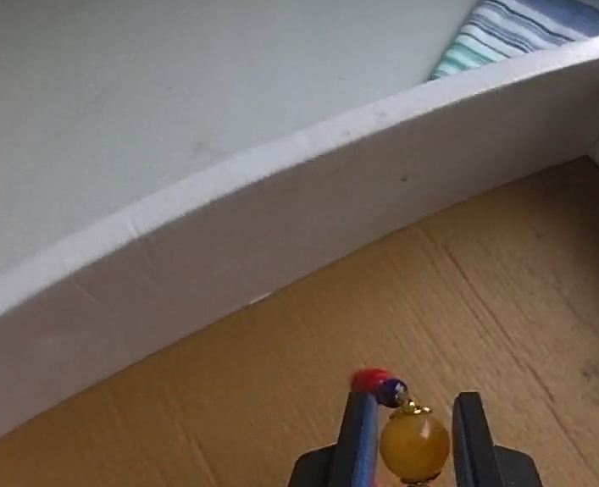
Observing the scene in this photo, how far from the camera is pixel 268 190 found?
18.5cm

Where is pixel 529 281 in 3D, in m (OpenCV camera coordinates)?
(0.118, 0.019, 0.250)

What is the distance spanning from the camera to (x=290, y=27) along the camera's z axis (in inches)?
14.65

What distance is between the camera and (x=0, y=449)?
0.224 meters

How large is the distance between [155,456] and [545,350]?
19.3 cm

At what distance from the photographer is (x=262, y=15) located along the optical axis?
383 millimetres

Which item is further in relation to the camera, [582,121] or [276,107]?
[276,107]

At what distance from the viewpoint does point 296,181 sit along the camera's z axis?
187 mm

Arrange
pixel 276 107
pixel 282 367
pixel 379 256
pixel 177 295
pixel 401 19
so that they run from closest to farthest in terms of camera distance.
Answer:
1. pixel 177 295
2. pixel 282 367
3. pixel 379 256
4. pixel 276 107
5. pixel 401 19

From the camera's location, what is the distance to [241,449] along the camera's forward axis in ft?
0.721

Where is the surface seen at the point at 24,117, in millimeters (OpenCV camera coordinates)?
(-210, -94, 347)

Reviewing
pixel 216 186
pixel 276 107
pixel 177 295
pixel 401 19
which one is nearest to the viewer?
pixel 216 186

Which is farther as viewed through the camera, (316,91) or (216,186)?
(316,91)

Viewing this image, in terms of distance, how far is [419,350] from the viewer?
0.237 meters

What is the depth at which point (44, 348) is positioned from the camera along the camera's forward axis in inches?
7.49

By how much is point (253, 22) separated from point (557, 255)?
0.909 ft

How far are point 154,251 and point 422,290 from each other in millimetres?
134

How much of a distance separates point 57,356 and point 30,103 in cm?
24.1

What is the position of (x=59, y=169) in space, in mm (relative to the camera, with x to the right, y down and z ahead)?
(-160, -49, 318)

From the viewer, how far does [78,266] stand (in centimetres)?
16.4

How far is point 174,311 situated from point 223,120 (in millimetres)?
149

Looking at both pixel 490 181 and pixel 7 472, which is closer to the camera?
pixel 7 472

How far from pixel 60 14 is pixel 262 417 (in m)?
0.399
